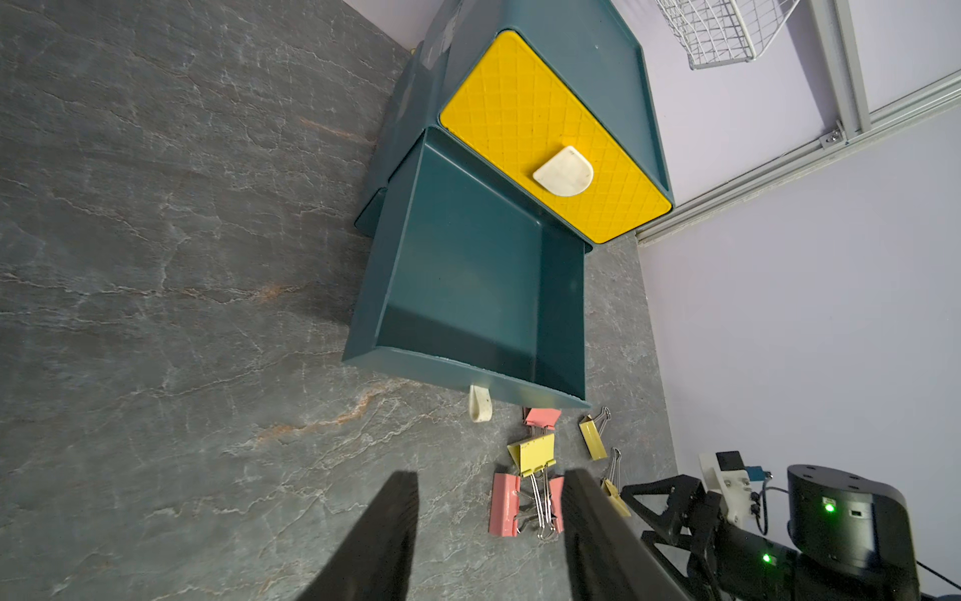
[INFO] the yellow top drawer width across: 6.6 cm
